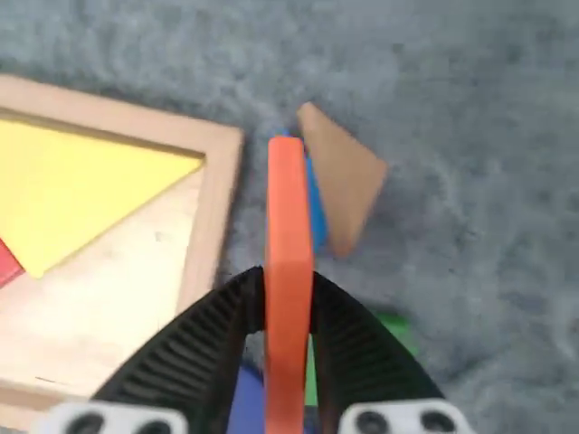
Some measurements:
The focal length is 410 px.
- In this picture, how far from the camera is the wooden tray at (218, 193)?
A. 27.5 cm B. 3.1 cm C. 6.5 cm D. 13.3 cm
- D
- How far from the wooden tray at (218, 193) is the spot at pixel (50, 292)?
A. 1.9 cm B. 3.7 cm C. 7.3 cm D. 0.9 cm
- C
- Depth reading at the tan triangle at (348, 176)?
A. 9.1 cm B. 6.2 cm C. 13.2 cm
- C
- Determine whether the spot at pixel (99, 410) is positioned at a distance of less than 4 cm from the camera.
A. Yes B. No
- B
- Quick check: how far is the spot at pixel (170, 224) from the tan triangle at (348, 176)?
A. 10.3 cm B. 16.8 cm C. 6.3 cm
- C
